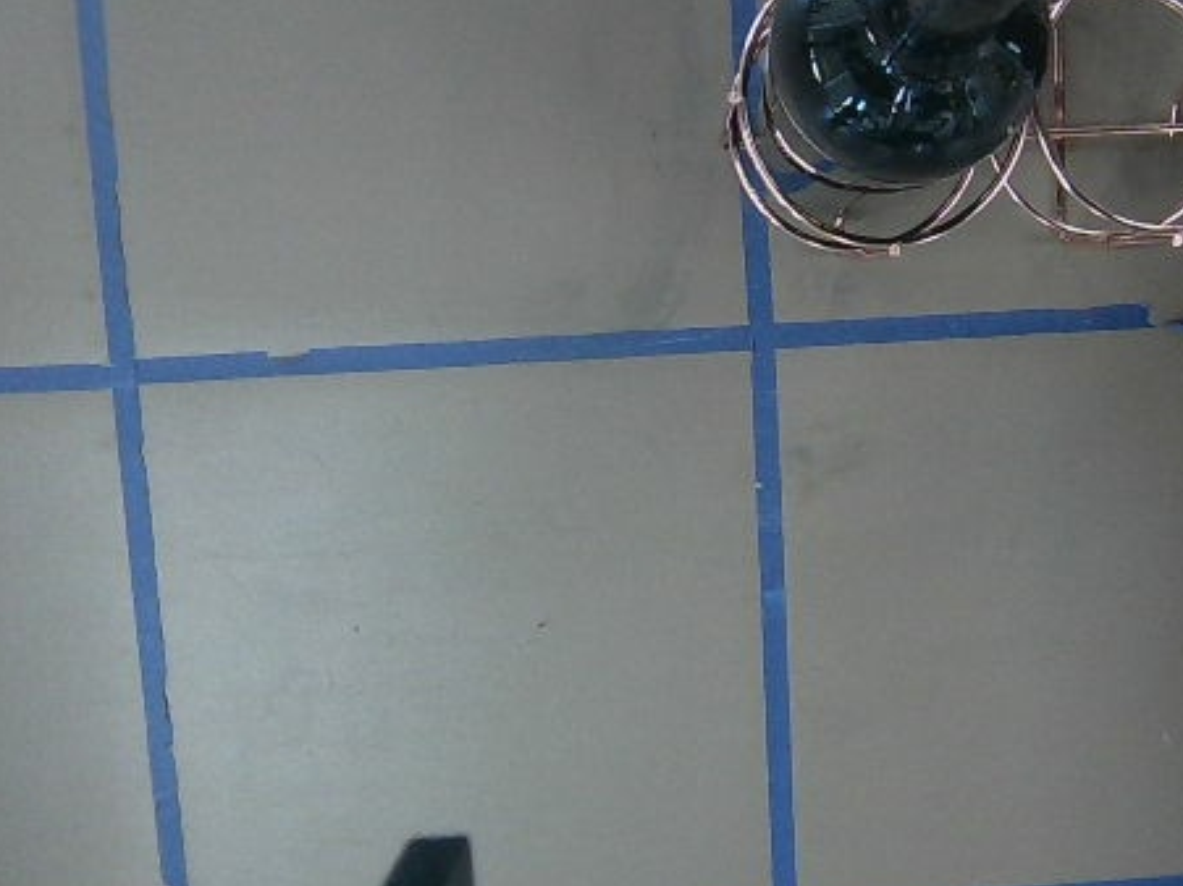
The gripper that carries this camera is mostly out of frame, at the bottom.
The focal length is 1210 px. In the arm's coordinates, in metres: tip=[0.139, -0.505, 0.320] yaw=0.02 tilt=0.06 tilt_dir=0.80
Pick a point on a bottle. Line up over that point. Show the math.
Bottle: pixel (911, 30)
Going straight down, the gripper lands at: (746, 513)
Error right in the picture ~ 0.032 m
Error up in the picture ~ 0.137 m
Picture right, in the arm's axes = (cos(yaw), sin(yaw)) = (cos(0.02), sin(0.02)) = (1.000, 0.020)
Picture up, in the arm's axes = (-sin(yaw), cos(yaw)) = (-0.020, 1.000)
Move = error right * picture right + error up * picture up = 0.032 * (1.000, 0.020) + 0.137 * (-0.020, 1.000) = (0.029, 0.138) m
Target = tip + move = (0.139, -0.505) + (0.029, 0.138) = (0.168, -0.367) m
Length of the move = sqrt(0.029**2 + 0.138**2) = 0.141 m
Lined up before moving (within 0.02 m)? 0.141 >= 0.02, so no
